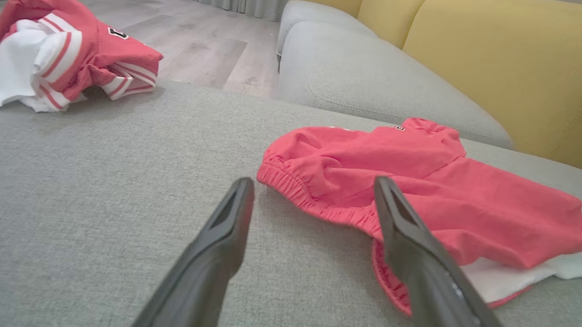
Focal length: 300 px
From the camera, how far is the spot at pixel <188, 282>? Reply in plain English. The z-distance from the camera to the spot at pixel <188, 282> is 0.068 metres.
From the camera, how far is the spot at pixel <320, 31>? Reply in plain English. The z-distance from the camera to the spot at pixel <320, 31> is 1.195 metres.
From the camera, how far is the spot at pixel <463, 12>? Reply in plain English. The z-distance from the camera to the spot at pixel <463, 12> is 1.110 metres.
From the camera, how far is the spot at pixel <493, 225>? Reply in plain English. The z-distance from the camera to the spot at pixel <493, 225> is 0.221 metres.
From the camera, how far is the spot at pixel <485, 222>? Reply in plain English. The z-distance from the camera to the spot at pixel <485, 222> is 0.221 metres.
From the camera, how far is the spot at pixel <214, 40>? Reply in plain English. The z-distance from the camera to the spot at pixel <214, 40> is 2.155 metres.
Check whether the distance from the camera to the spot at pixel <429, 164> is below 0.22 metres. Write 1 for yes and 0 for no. 0
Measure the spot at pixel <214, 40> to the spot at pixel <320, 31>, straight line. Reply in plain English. Straight-line distance, the spot at pixel <214, 40> to the spot at pixel <320, 31>: 1.211 metres.
